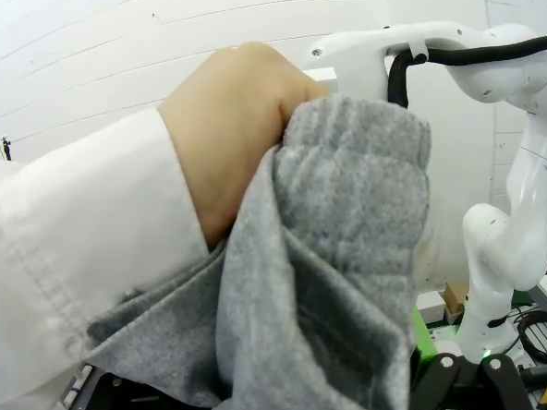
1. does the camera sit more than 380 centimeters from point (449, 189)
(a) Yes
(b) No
(b) No
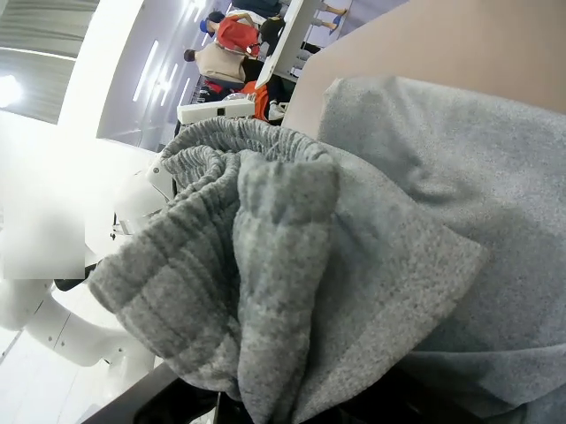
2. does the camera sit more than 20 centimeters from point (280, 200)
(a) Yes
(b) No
(b) No
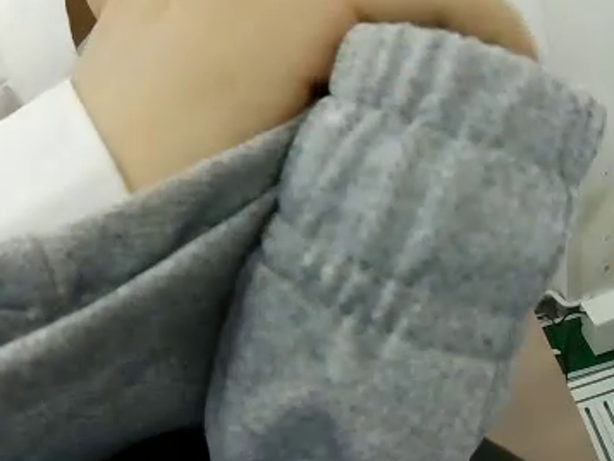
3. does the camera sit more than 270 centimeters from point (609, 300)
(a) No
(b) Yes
(a) No
